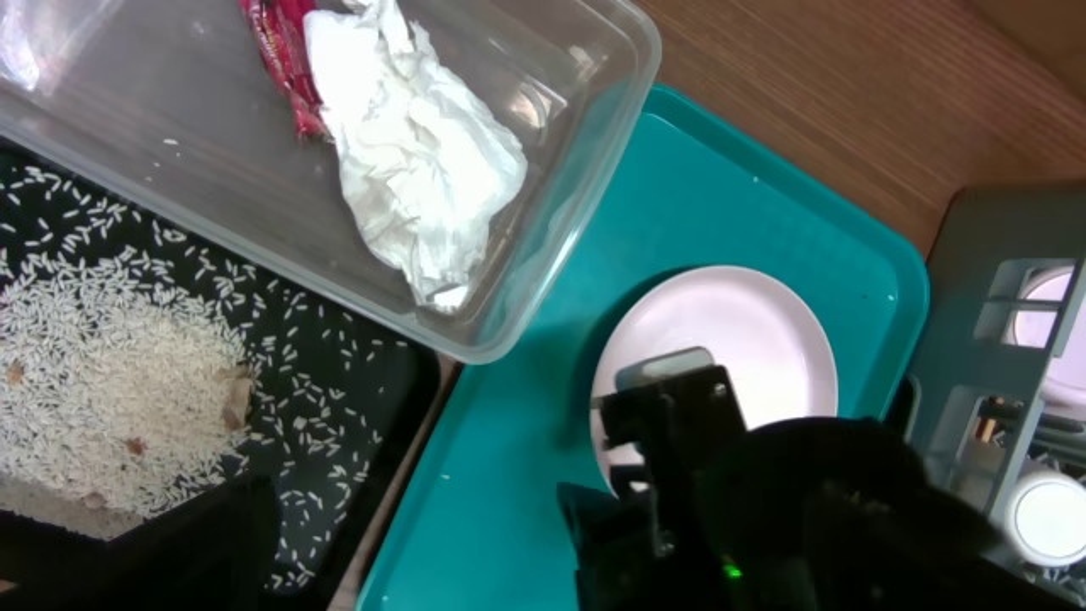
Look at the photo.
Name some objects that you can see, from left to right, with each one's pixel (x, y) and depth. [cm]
1. white rice: [119, 397]; 29.9 cm
2. clear plastic container: [172, 107]; 29.8 cm
3. red wrapper: [277, 28]; 27.1 cm
4. black tray: [343, 397]; 32.9 cm
5. crumpled white tissue: [425, 163]; 29.7 cm
6. teal tray: [479, 525]; 35.3 cm
7. pink plate: [778, 357]; 39.8 cm
8. gray plastic basket: [991, 241]; 40.2 cm

